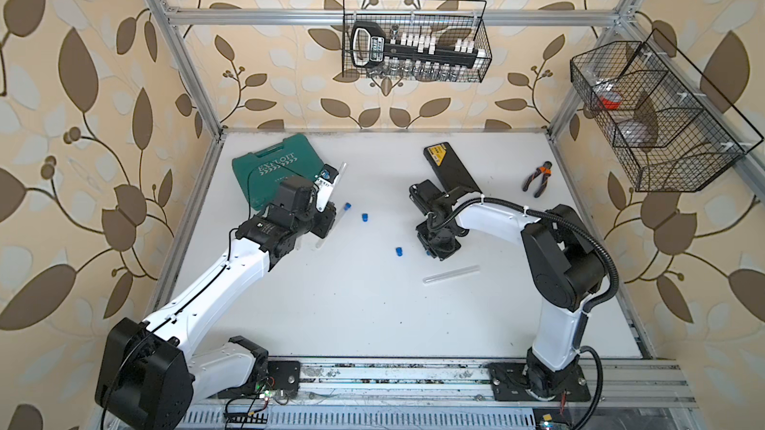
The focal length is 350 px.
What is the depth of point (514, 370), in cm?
76.9
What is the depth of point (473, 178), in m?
1.082
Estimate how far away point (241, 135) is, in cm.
123.0
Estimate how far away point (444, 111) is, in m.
1.208
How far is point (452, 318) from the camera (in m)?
0.843
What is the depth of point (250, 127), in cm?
125.9
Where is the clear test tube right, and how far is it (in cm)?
(475, 267), 92.5 cm
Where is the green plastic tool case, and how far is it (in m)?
(261, 176), 1.050 m
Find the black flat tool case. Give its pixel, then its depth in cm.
(447, 168), 110.0 cm
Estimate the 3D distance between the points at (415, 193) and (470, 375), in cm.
40.9
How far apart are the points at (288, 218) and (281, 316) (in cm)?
74.5
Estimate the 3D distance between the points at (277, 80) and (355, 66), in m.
0.314
